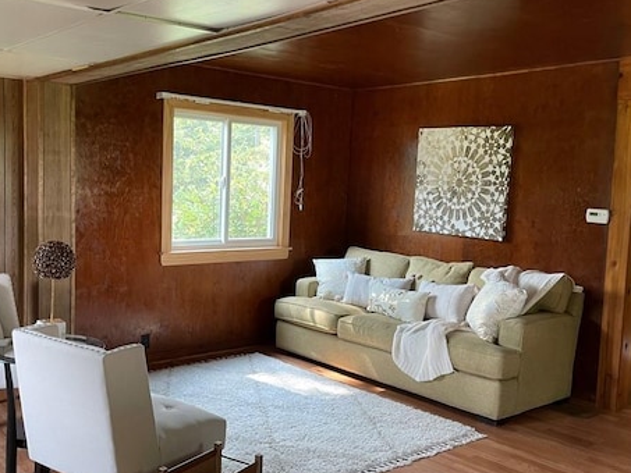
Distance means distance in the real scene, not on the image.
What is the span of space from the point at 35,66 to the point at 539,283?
11.8ft

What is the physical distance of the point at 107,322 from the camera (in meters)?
5.16

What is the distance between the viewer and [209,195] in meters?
5.77

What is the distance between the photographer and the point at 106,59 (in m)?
3.85

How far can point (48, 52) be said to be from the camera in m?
3.62

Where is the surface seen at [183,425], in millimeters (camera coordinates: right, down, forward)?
(-557, 794, 2845)

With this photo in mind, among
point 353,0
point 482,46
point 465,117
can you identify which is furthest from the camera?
point 465,117

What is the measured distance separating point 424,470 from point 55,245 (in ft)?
8.53

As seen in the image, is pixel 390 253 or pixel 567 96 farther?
pixel 390 253

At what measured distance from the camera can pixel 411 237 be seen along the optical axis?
6188mm

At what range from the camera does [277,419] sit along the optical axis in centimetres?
422

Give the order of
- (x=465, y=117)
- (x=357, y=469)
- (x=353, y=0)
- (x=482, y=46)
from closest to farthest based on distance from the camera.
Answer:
(x=353, y=0) < (x=357, y=469) < (x=482, y=46) < (x=465, y=117)

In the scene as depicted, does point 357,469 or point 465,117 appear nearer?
point 357,469

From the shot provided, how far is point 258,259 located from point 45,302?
76.1 inches

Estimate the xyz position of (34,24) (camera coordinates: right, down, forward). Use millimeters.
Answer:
(-1237, -933, 2984)

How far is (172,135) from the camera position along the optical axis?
5396 millimetres

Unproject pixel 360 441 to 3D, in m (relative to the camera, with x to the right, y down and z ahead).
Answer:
(0.26, 1.19, 3.95)

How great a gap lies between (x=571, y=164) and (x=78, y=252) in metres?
3.65

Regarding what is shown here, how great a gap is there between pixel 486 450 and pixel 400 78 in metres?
3.21

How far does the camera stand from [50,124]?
4670 millimetres

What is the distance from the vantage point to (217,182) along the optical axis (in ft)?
19.1

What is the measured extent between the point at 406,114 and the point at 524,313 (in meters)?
2.35
